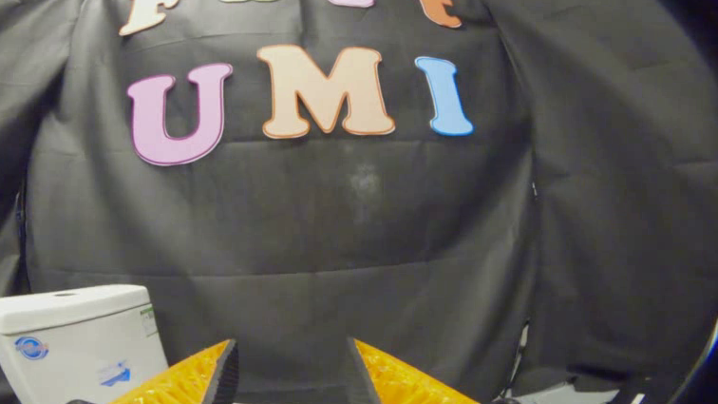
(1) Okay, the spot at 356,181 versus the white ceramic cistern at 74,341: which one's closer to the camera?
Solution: the white ceramic cistern at 74,341
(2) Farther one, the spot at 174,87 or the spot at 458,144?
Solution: It's the spot at 458,144.
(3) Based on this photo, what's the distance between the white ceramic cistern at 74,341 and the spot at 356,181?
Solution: That's roughly 710 millimetres.
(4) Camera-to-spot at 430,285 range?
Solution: The spot at 430,285 sits about 815 millimetres away.
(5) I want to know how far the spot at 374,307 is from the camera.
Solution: Around 763 millimetres.
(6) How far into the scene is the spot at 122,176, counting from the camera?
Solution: 627 millimetres.
